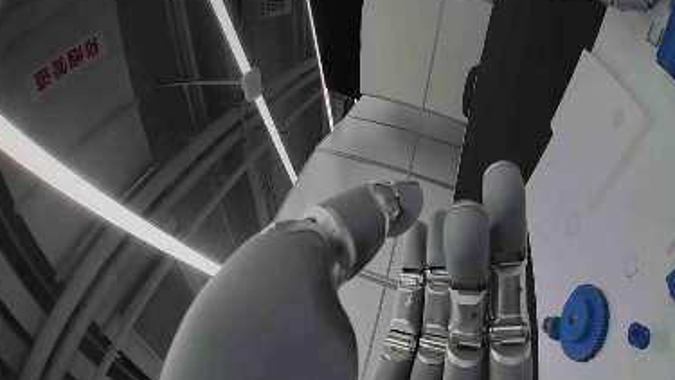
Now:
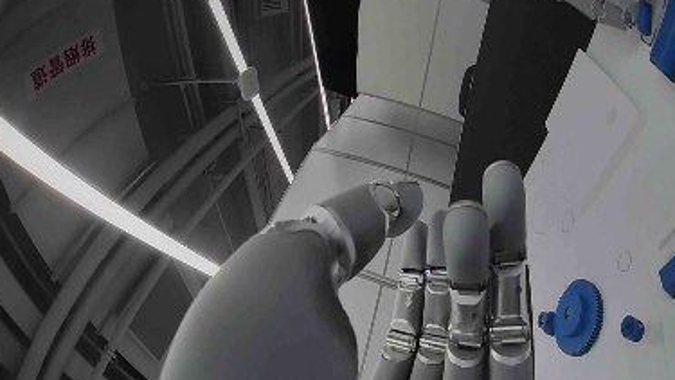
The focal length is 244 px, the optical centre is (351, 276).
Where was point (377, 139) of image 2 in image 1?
[380, 140]
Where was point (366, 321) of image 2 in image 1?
[368, 321]
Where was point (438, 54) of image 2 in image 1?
[441, 55]
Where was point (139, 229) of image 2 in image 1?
[142, 230]
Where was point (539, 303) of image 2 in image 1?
[544, 307]
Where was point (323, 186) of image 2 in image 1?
[325, 187]
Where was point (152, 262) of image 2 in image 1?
[155, 262]
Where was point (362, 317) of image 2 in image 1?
[363, 317]
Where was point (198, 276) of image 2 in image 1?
[201, 276]
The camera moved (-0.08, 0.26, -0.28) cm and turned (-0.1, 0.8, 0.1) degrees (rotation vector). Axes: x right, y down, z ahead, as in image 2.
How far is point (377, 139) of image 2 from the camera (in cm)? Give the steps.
Match in image 1: (380, 140)
Lens distortion: too large to triangulate
Estimated depth ≈ 203.0 cm
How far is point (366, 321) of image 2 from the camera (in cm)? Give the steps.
Match in image 1: (368, 321)
Lens distortion: too large to triangulate
Estimated depth ≈ 126.1 cm
